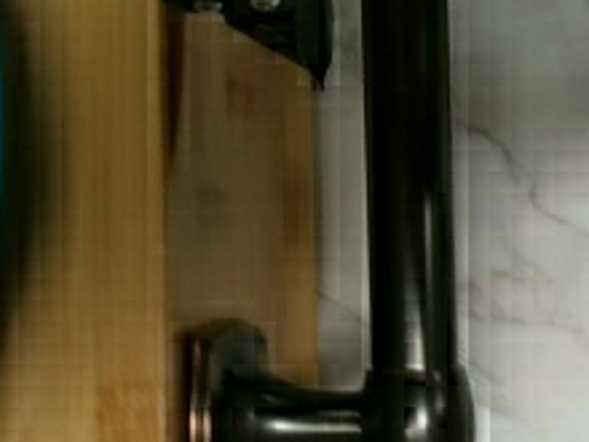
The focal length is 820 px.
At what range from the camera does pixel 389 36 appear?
7.90 inches

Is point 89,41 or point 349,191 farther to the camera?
point 349,191

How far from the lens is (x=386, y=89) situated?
0.200m

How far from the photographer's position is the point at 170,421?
0.169m

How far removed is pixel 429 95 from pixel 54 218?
90 millimetres

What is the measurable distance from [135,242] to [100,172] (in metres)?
0.016

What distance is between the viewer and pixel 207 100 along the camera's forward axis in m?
0.212

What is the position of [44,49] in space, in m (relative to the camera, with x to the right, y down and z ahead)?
(-0.051, -0.035, 0.176)

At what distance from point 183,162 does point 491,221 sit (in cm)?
12.6

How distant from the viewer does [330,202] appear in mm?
295

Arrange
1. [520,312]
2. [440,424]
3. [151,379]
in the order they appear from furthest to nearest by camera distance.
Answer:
1. [520,312]
2. [440,424]
3. [151,379]

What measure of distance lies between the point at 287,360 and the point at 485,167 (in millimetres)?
96

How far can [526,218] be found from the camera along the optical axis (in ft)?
0.906

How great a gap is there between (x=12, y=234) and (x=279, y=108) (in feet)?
0.366

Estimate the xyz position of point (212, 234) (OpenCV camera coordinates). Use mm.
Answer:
(-20, 3, 210)

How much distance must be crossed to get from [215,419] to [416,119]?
8.4 cm

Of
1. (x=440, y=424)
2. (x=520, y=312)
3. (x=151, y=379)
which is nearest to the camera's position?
(x=151, y=379)

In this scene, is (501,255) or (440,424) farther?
(501,255)

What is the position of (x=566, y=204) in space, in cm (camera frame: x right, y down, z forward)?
(9.1, -0.6, 27.3)

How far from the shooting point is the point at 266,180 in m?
0.252

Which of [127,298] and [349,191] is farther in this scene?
[349,191]

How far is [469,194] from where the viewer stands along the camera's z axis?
28.2cm

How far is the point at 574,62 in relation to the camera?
10.84 inches
